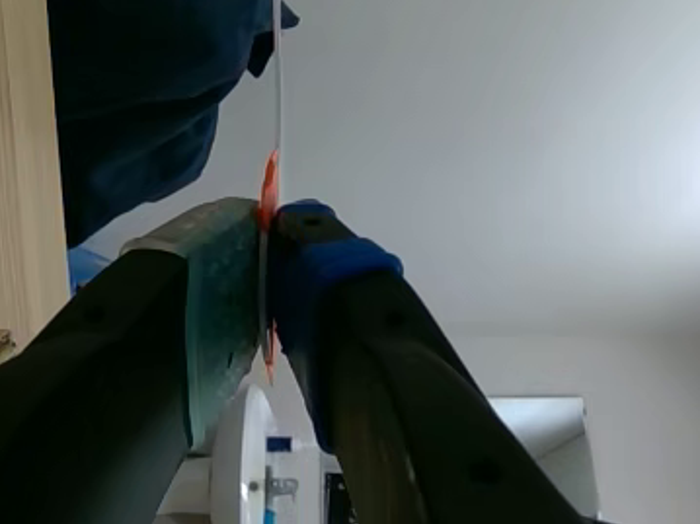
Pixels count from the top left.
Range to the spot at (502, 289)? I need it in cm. About 226 centimetres
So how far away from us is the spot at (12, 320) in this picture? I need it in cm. About 43 centimetres
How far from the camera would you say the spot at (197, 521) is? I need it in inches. About 93 inches
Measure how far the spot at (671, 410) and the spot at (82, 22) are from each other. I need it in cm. About 244 centimetres
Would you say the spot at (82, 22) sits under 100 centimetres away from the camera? Yep
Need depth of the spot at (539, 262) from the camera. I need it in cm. About 208 centimetres
